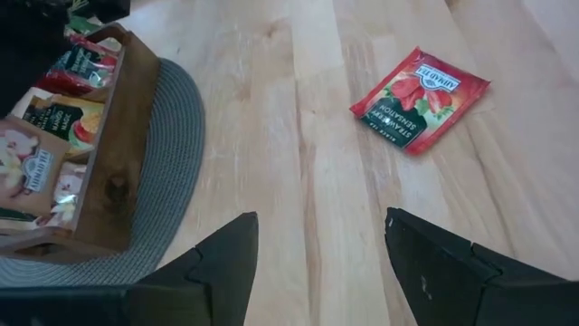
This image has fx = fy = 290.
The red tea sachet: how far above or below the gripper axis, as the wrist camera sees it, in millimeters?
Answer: Move 29 mm up.
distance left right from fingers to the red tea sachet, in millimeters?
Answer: About 82 mm to the right.
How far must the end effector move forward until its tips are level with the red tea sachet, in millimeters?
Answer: The red tea sachet is 123 mm ahead.
